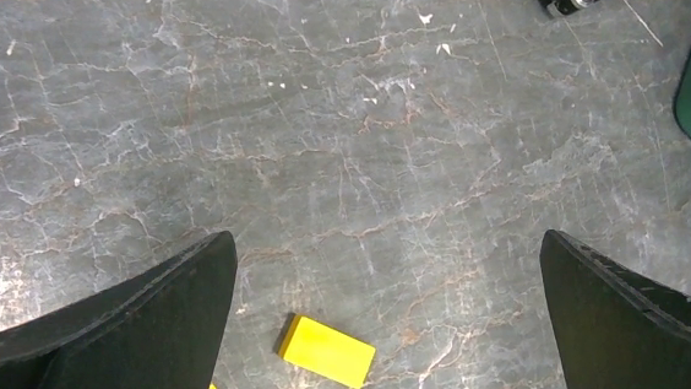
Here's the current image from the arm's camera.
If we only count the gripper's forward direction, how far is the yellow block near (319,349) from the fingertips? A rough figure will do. 35 millimetres.
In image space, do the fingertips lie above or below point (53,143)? Below.
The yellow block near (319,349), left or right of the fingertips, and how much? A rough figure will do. Left 40 millimetres.
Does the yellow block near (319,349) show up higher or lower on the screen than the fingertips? Lower.
